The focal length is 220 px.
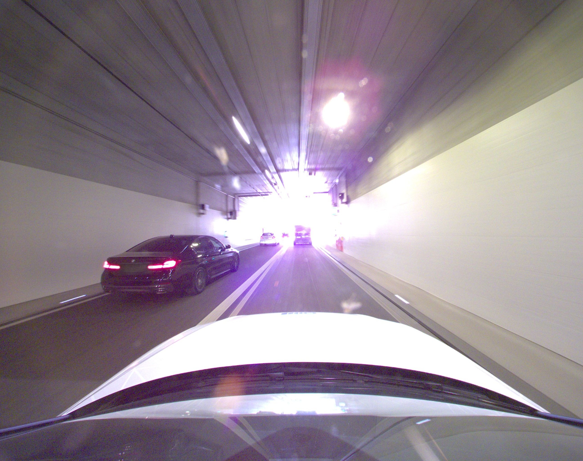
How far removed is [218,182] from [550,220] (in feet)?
50.7

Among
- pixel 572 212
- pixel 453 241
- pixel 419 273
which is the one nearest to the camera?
pixel 572 212

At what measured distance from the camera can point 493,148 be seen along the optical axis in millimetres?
3281

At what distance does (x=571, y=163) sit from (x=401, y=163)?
3.87m

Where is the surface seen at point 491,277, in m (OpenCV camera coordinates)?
(3.06, 0.74, 3.40)

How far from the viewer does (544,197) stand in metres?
2.64

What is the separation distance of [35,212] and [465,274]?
9256 millimetres

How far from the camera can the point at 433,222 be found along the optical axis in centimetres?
478

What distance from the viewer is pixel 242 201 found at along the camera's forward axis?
22.7 meters

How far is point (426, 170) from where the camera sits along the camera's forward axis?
4.96 meters

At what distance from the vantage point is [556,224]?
2.52m

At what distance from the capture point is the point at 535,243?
2751 millimetres

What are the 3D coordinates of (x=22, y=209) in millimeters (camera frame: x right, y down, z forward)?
(-6087, -427, 4859)

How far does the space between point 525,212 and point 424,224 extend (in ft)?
7.56

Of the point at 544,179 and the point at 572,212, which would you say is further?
the point at 544,179

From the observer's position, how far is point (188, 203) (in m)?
11.9

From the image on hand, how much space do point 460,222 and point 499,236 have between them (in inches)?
31.6

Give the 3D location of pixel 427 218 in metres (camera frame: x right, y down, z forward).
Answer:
(3.03, -0.23, 5.02)

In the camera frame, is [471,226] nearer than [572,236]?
No

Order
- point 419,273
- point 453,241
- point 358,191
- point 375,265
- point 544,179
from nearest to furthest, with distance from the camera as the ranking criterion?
point 544,179 < point 453,241 < point 419,273 < point 375,265 < point 358,191

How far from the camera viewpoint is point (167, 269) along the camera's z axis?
4125mm

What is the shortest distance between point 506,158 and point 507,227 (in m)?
0.96
